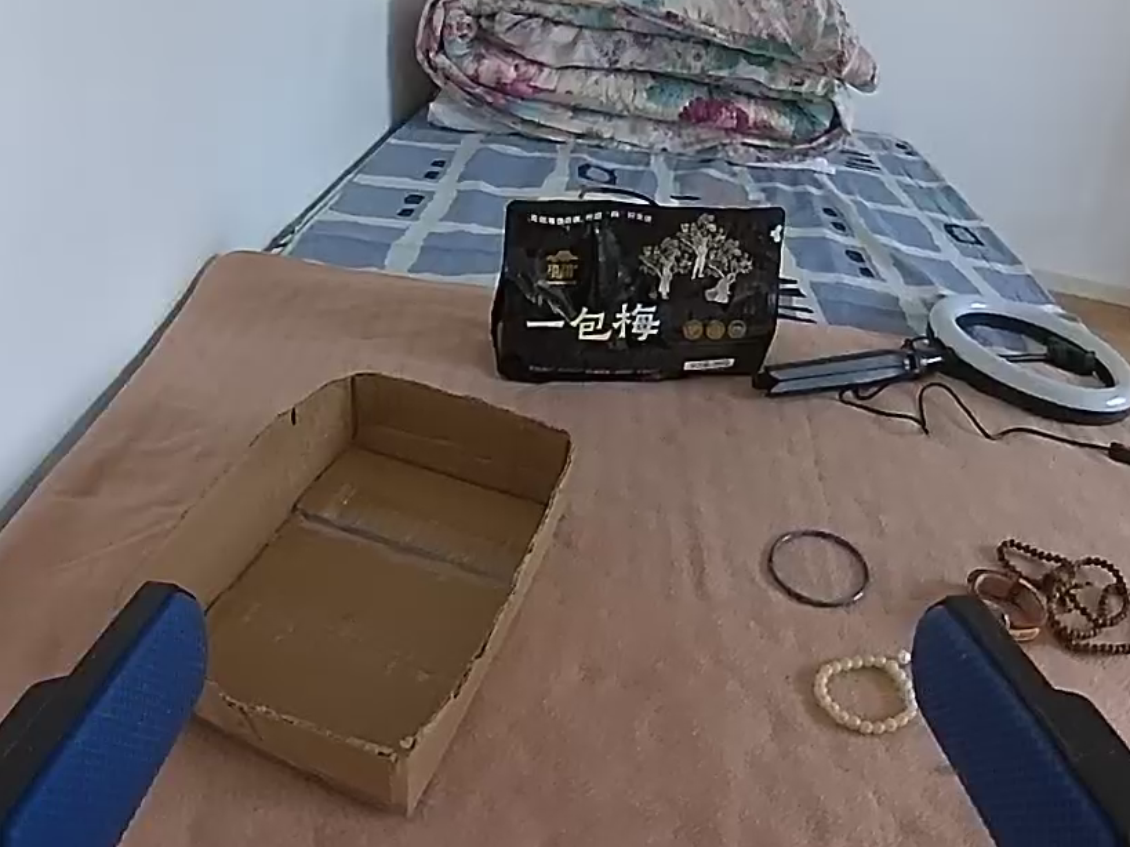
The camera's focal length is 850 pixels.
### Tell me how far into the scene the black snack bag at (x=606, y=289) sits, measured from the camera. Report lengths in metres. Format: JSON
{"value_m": 0.68}

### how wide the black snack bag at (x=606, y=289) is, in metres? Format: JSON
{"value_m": 0.15}

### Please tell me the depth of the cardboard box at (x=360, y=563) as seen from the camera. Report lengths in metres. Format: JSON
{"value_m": 0.49}

